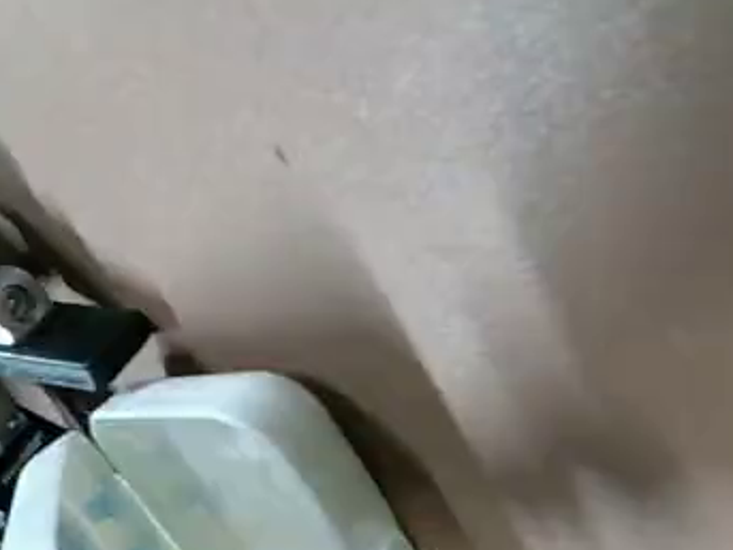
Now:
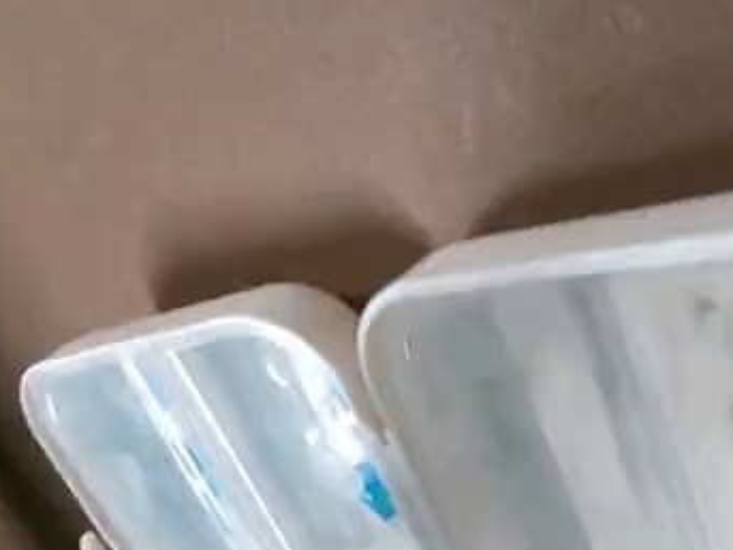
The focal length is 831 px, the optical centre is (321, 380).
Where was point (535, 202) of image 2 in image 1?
[173, 357]
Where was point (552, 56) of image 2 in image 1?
[152, 302]
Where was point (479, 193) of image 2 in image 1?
[154, 349]
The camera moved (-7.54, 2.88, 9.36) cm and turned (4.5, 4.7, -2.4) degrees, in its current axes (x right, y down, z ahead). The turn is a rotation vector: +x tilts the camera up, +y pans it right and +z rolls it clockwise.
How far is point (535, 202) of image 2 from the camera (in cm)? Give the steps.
In image 1: (173, 357)
Lens distortion: small
Corrected for the turn = (173, 357) rotated by (-4.5, -4.7, 2.4) degrees = (101, 415)
Shift in x = 101 - 535 = -434 px
Pixels from centre = 101 - 321 = -220 px
Depth = (focal length * move right - pixels from centre * move ahead) / shift = (831 * (-7.54) - (-220) * 9.36) / (-434) = (-6265.74 - (-2059.2)) / (-434) = -4206.54 / (-434) = 9.7 cm
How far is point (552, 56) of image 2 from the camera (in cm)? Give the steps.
In image 1: (152, 302)
Lens distortion: small
Corrected for the turn = (152, 302) rotated by (-4.5, -4.7, 2.4) degrees = (83, 358)
Shift in x = 83 - 552 = -469 px
Pixels from centre = 83 - 321 = -238 px
Depth = (focal length * move right - pixels from centre * move ahead) / shift = (831 * (-7.54) - (-238) * 9.36) / (-469) = (-6265.74 - (-2227.68)) / (-469) = -4038.06 / (-469) = 8.6 cm
